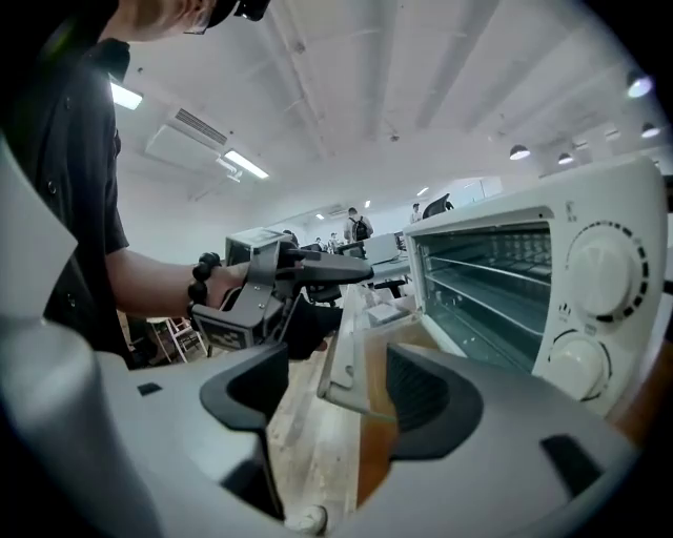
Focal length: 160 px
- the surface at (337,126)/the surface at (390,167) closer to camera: The surface at (337,126).
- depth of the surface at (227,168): 2.13 m.
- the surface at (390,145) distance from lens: 3.36 m.
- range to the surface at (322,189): 3.82 m.
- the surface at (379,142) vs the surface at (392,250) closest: The surface at (392,250).
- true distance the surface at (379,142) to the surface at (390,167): 0.74 m.
